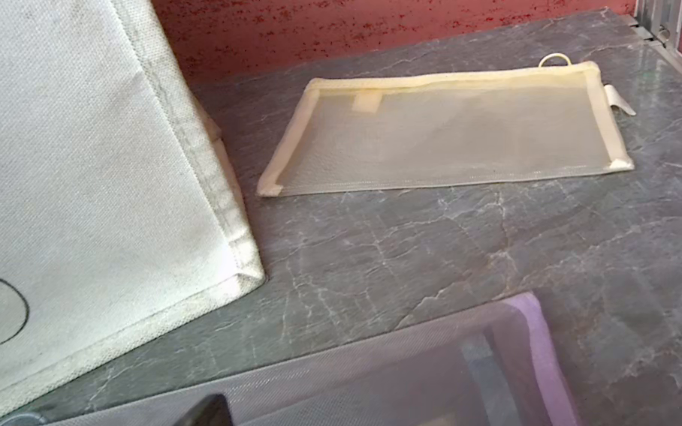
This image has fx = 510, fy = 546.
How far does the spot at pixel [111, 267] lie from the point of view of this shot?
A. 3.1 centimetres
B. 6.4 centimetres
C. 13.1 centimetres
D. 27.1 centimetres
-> D
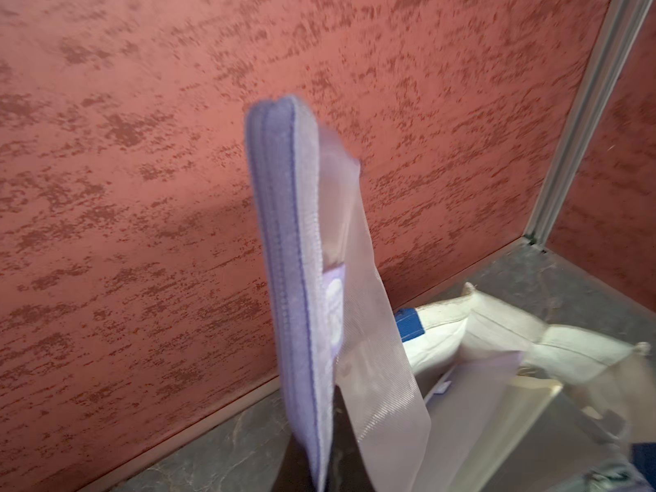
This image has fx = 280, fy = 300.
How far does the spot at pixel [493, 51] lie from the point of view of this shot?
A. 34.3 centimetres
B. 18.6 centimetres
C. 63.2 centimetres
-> A
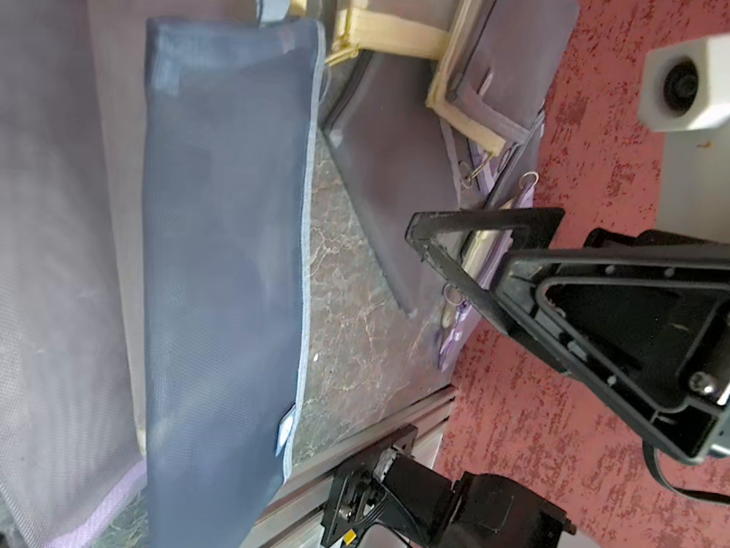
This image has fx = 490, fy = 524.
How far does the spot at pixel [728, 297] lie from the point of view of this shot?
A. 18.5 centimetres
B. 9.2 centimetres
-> A
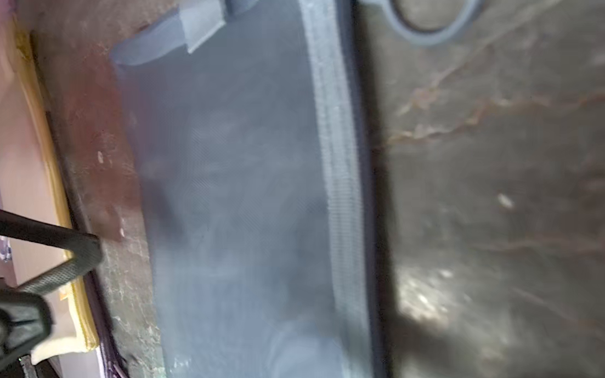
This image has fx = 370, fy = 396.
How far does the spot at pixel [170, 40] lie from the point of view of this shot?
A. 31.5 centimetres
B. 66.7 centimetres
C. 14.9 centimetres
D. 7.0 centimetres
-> C
